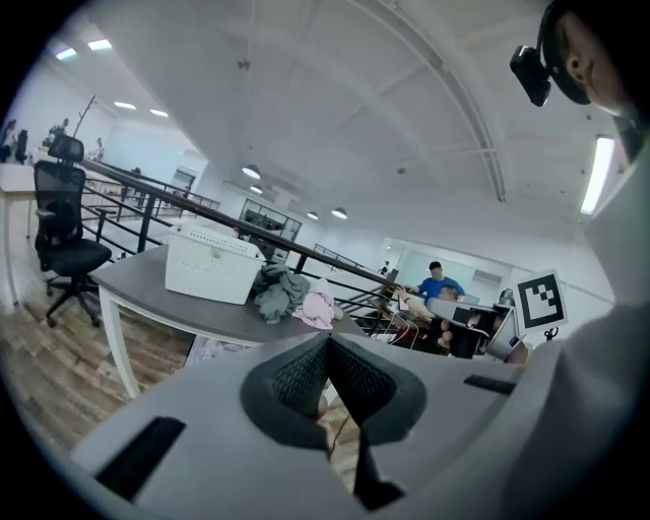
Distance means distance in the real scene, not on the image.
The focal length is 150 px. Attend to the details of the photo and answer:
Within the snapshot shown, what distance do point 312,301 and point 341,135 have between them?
12.716 ft

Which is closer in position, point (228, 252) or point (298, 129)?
point (228, 252)

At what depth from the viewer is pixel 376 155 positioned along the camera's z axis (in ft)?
10.659

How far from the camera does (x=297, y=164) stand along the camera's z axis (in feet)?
15.397

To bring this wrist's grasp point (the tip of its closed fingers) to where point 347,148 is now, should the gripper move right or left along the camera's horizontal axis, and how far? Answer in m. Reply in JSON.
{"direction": "right", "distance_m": 0.507}

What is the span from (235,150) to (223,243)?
5.872 meters

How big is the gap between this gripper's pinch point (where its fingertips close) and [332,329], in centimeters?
69.2

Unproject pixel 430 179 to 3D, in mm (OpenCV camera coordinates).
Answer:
(2502, -1910, 3103)

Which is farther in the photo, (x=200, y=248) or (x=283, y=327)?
(x=283, y=327)

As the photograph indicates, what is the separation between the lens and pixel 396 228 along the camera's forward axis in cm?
427.0

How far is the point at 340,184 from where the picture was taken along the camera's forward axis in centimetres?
510.3

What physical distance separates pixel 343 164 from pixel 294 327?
4573 mm

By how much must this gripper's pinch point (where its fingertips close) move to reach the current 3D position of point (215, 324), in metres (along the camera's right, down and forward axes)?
(-0.354, 0.155, 0.284)

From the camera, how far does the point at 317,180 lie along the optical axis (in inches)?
209.43

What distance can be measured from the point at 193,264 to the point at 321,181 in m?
5.644

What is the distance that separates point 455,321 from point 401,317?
1.595 metres

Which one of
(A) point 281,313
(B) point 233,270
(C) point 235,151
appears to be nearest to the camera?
(B) point 233,270

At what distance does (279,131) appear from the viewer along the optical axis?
3.346 meters

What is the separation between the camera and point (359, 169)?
3980 mm

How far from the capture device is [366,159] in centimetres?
351.7

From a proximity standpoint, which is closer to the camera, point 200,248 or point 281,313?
point 200,248

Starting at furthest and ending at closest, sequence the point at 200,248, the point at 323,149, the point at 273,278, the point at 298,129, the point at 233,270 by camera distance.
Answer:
1. the point at 323,149
2. the point at 298,129
3. the point at 273,278
4. the point at 233,270
5. the point at 200,248

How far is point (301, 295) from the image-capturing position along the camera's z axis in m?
0.666

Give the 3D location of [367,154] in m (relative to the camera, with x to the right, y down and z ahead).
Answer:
(0.984, -2.542, 3.331)

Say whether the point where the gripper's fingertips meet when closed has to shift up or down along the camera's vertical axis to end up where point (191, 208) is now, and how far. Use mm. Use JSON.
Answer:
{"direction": "up", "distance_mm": 427}

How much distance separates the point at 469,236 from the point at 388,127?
9.196 feet

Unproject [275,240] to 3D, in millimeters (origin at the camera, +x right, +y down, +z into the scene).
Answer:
(-433, -146, 1251)
